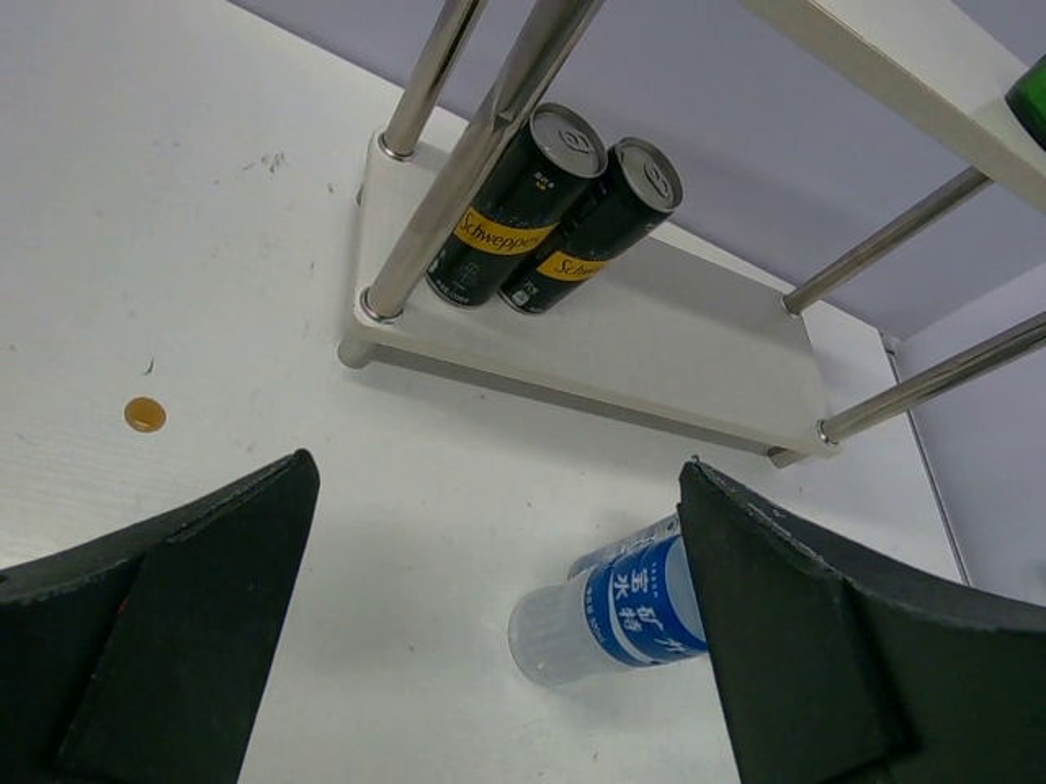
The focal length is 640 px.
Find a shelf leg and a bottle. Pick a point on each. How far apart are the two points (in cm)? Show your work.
Shelf leg: pixel (553, 25), depth ≈ 26.4 cm
Bottle: pixel (623, 616), depth ≈ 34.3 cm
Gap in the image plane ≈ 27.6 cm
Depth gap = 34.3 - 26.4 = 7.9 cm
Straight-line distance = √(gap in the image plane² + depth gap²) = √(27.6² + 7.9²) = 28.7 cm
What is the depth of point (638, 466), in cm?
57.4
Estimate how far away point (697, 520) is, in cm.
13.5
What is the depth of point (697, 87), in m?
0.64
